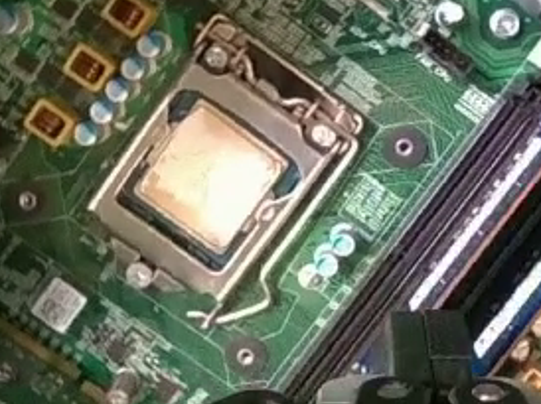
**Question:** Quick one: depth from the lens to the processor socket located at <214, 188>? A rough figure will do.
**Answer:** 21 centimeters

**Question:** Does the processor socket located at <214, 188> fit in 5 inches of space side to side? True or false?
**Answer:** true

